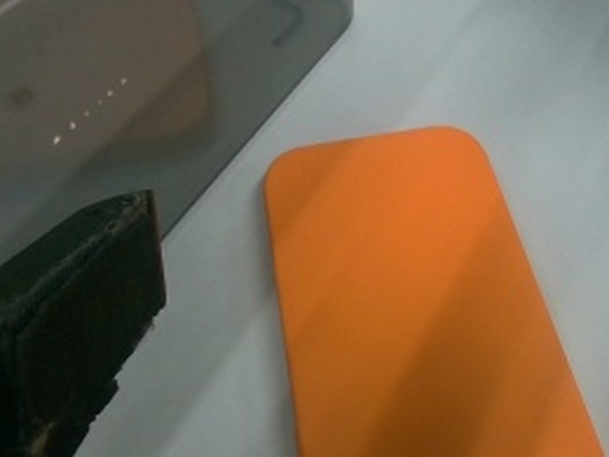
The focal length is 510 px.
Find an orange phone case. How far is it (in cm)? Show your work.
Position in the image: (434, 376)
Endpoints: (282, 322), (537, 288)
Size in pixels = √((537 - 282)² + (322 - 288)²) = 257 px
True size ≈ 7.4 cm
Distance = focal length · true size / size in pixels = 510 · 7.4 / 257 = 14.7 cm
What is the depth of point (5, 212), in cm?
16.5
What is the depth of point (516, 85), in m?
0.20
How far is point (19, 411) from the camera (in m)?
0.05
